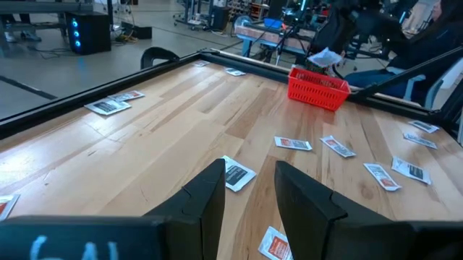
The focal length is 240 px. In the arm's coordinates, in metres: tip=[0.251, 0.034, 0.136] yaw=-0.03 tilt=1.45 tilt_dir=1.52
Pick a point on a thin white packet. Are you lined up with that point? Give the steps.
Thin white packet: pixel (240, 174)
Going straight down, the gripper lands: below the image
Offset right in the image ≈ 0.025 m
Offset up in the image ≈ 0.175 m
Image right, in the arm's axes = (cos(yaw), sin(yaw)) = (cos(-0.03), sin(-0.03)) = (1.000, -0.030)
Image up, in the arm's axes = (-sin(yaw), cos(yaw)) = (0.030, 1.000)
Move = offset right * image right + offset up * image up = 0.025 * (1.000, -0.030) + 0.175 * (0.030, 1.000) = (0.030, 0.174) m
New position = tip + move = (0.251, 0.034) + (0.030, 0.174) = (0.281, 0.208) m
Distance to move = sqrt(0.030^2 + 0.174^2) = 0.177 m
Lined up (within 0.02 m)? 0.177 >= 0.02, so no
